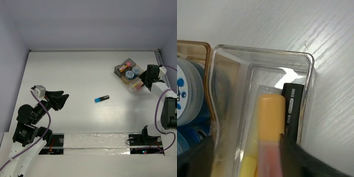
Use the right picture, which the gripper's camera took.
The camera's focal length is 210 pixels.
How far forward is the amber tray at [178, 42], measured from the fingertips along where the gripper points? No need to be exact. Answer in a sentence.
Looking down the gripper's axis, the fingertips are behind the amber tray at [178, 42] by 8 cm.
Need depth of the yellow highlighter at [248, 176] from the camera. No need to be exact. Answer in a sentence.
Relative to the camera, the yellow highlighter at [248, 176] sits at a depth of 21 cm.
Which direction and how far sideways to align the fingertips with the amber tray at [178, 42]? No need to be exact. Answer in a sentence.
The arm's lateral step to align the jaws with the amber tray at [178, 42] is 6 cm left.
